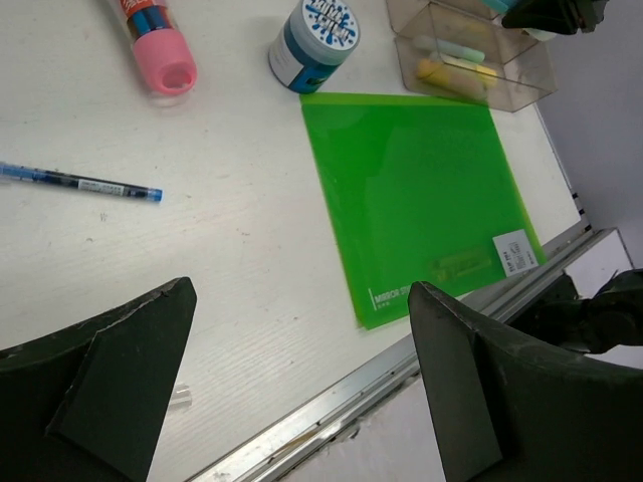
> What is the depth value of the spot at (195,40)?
35.5cm
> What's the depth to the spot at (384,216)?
41.8cm
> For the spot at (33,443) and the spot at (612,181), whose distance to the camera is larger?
the spot at (612,181)
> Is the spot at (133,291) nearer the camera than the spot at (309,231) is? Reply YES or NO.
YES
